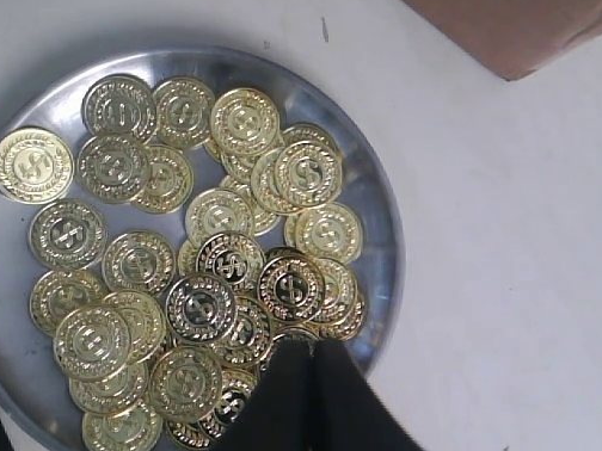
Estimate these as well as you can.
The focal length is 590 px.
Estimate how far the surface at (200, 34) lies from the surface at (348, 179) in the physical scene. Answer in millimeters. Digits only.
104

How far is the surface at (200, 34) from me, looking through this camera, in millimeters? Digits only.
297

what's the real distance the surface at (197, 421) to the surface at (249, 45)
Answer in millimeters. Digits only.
184

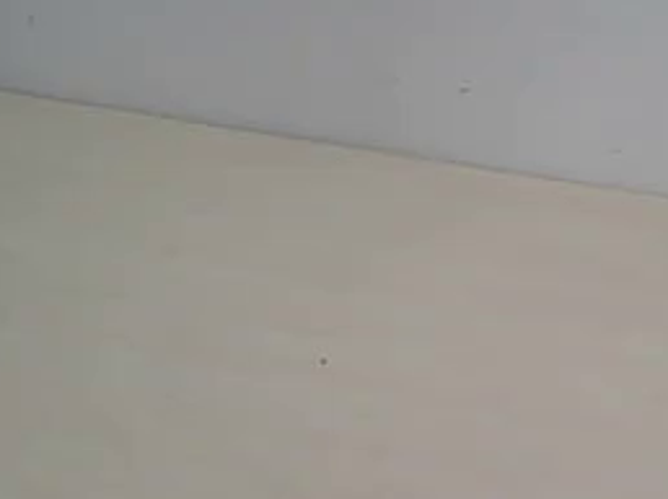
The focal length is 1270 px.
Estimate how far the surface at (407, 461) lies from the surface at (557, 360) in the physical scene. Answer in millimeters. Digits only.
94

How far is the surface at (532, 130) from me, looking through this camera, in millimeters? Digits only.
653

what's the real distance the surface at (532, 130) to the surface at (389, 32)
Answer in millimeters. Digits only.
88

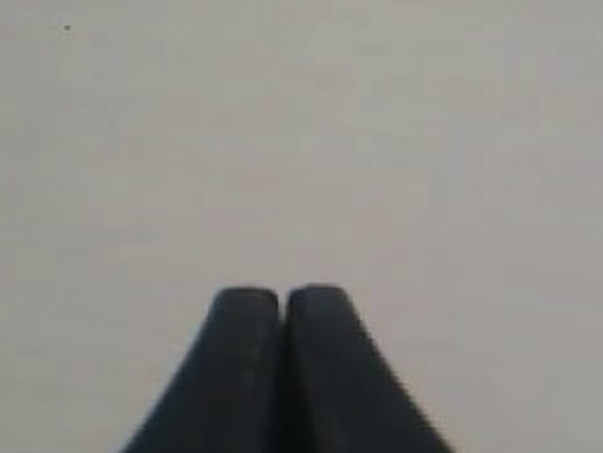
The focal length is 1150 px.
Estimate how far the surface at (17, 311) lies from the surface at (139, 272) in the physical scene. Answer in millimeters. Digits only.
40

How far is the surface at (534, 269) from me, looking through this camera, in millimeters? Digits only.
398

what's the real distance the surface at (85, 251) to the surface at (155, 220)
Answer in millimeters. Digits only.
28

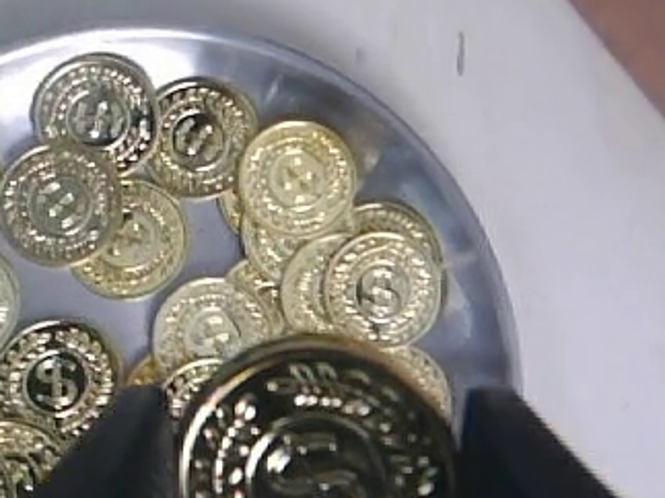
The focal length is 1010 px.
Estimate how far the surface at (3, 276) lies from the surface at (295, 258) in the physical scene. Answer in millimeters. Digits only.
79

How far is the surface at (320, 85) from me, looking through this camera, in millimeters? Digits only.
291

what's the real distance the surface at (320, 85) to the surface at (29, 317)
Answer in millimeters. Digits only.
103

